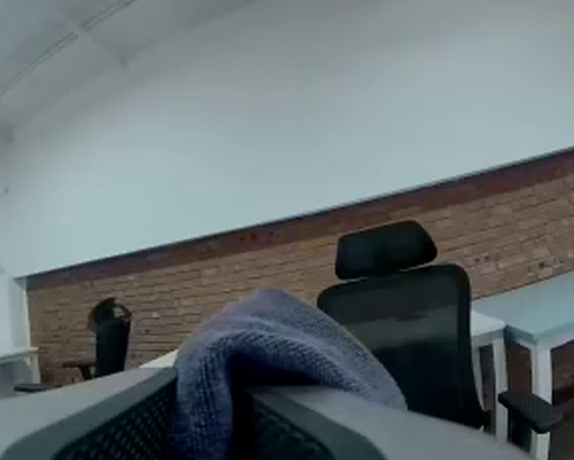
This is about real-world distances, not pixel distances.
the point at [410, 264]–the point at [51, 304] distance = 2.81 metres
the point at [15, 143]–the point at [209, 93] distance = 2.41 metres
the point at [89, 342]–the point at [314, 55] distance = 2.72 metres
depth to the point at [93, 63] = 2.06 metres
